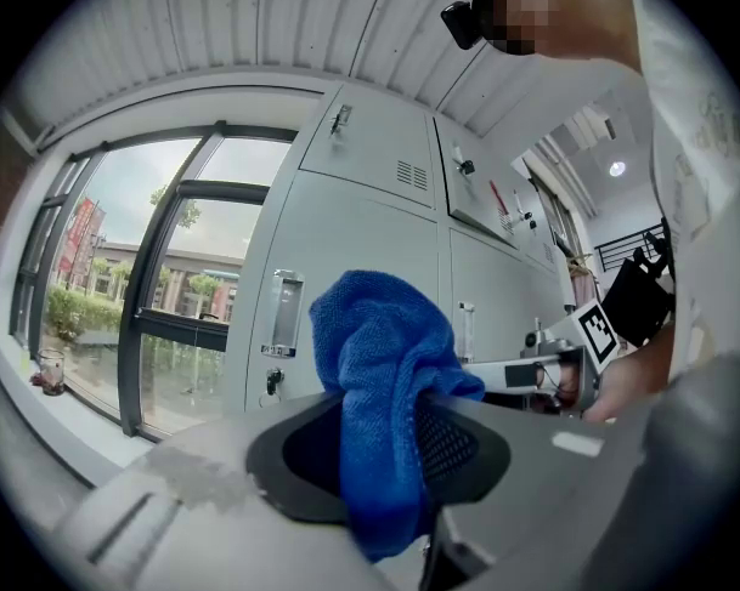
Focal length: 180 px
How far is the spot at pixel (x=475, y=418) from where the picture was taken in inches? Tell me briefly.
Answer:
It's 2.4 in away.
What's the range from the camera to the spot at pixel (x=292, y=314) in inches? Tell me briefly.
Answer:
8.5 in or so.
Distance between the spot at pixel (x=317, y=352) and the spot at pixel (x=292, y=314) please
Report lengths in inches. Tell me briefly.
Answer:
approx 5.5 in
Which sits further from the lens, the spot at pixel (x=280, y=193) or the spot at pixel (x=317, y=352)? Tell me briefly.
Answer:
I'd go with the spot at pixel (x=280, y=193).
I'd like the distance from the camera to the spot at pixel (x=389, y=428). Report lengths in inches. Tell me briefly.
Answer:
About 3.1 in.
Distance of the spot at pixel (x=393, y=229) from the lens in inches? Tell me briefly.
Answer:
11.2 in or so.
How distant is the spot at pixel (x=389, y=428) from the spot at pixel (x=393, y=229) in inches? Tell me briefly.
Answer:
About 10.6 in apart.
